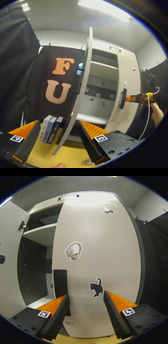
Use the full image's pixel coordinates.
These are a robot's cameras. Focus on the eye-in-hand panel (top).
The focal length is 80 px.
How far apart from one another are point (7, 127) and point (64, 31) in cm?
212.1

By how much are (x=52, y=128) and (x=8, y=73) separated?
0.627 m

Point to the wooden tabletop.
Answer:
(64, 156)

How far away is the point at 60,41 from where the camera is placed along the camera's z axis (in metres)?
1.144

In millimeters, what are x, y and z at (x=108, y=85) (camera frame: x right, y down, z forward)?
(266, 20, 776)

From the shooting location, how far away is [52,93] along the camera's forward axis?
2.814 feet

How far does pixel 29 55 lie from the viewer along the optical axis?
2.116ft

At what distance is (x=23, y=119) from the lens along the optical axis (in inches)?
23.64

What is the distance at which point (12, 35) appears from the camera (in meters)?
0.257

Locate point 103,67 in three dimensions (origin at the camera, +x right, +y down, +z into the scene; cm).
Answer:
(16.9, -14.4, 59.0)

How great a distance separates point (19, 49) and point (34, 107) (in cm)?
81.3

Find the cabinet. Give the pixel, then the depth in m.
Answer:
[101, 77], 0.786 m

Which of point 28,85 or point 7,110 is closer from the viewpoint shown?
point 7,110

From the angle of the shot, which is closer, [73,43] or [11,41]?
[11,41]

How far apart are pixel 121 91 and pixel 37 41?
1.192 m

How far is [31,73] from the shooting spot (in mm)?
767

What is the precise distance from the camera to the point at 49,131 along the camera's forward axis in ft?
1.246

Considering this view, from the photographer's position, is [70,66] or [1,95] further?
[70,66]

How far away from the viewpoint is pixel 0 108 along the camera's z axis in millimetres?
288
